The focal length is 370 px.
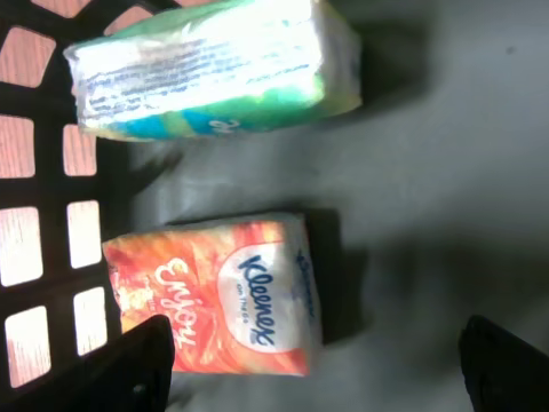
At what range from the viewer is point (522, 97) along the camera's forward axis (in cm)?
10.8

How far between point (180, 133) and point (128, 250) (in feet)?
0.174

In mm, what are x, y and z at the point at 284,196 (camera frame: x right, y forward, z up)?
(4, 145, 4)

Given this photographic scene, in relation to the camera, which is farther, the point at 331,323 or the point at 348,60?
the point at 331,323

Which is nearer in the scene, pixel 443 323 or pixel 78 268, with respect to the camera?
pixel 443 323

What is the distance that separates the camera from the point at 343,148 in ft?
0.436

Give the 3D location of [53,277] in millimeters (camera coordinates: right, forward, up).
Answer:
(-80, 143, -26)

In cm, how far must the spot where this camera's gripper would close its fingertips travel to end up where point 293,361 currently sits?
3.1

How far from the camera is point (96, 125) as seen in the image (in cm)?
10.7

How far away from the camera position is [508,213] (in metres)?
0.113

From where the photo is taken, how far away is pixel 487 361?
0.072 meters

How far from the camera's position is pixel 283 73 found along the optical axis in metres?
0.085

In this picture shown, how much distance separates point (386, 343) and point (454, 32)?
110 mm

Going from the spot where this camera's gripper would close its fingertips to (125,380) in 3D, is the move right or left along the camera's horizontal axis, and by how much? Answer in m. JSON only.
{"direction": "left", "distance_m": 0.040}

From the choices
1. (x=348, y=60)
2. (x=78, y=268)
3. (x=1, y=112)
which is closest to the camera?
(x=348, y=60)

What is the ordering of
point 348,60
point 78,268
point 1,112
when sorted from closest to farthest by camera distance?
1. point 348,60
2. point 1,112
3. point 78,268

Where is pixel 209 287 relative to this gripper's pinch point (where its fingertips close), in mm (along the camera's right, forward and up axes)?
(-30, 30, 7)

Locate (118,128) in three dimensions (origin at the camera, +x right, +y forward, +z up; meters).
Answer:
(-0.042, 0.105, 0.021)

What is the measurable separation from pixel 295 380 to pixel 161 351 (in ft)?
0.244

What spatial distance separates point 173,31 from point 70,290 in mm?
106

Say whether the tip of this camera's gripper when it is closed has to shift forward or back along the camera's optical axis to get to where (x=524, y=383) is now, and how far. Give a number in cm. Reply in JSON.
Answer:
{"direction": "back", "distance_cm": 3.5}

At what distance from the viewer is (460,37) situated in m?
0.113

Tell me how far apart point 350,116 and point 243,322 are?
8.0cm

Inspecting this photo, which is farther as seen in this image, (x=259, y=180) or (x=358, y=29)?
(x=259, y=180)

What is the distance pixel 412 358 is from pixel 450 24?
4.56 inches

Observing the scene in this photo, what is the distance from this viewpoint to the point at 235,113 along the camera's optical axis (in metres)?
0.093

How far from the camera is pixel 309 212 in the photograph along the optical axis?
141mm
